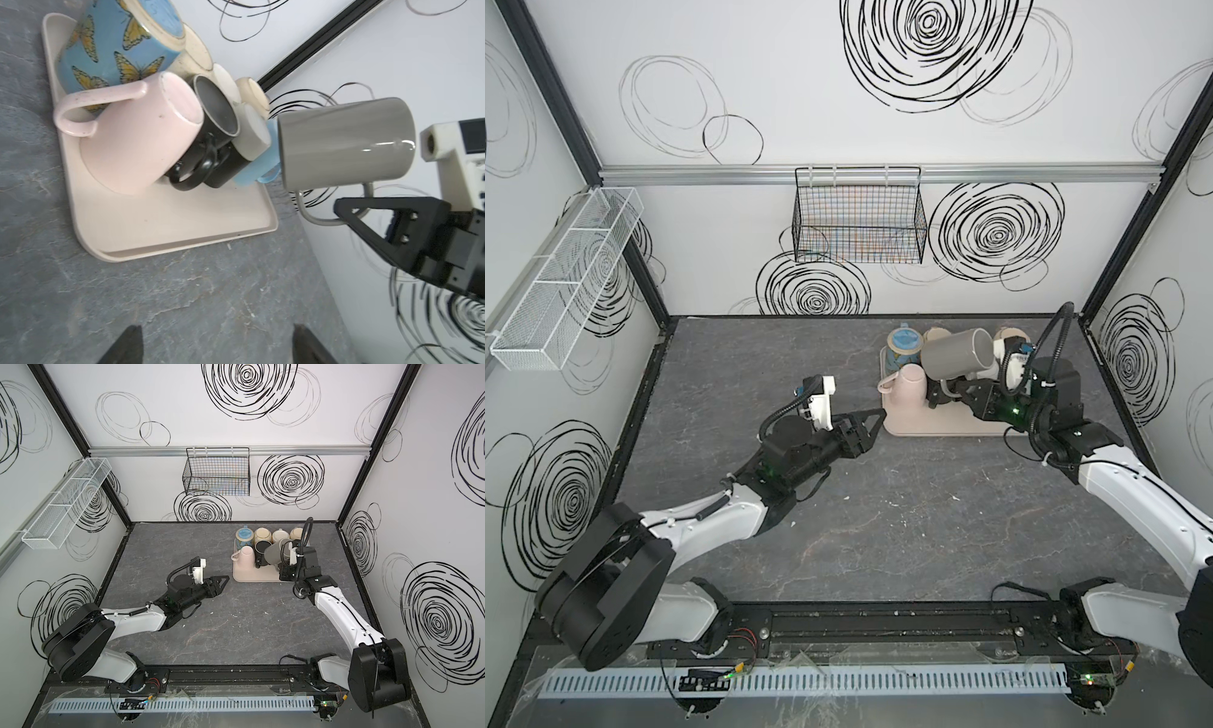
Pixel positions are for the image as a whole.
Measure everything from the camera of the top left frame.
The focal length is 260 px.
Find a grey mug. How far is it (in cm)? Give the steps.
Pixel: (345, 141)
Opposite edges: (280, 153), (415, 135)
Size in pixels = √((415 − 280)² + (153 − 135)²) = 136 px
Real size ≈ 11.5 cm
Depth = focal length × real size ÷ size in pixels = 260 × 11.5 ÷ 136 = 22.0 cm
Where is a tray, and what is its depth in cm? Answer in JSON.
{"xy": [170, 225], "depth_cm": 29.8}
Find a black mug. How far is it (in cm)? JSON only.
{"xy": [217, 112], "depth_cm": 29.1}
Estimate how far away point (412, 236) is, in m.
0.235
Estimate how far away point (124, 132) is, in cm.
22.0
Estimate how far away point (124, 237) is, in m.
0.245
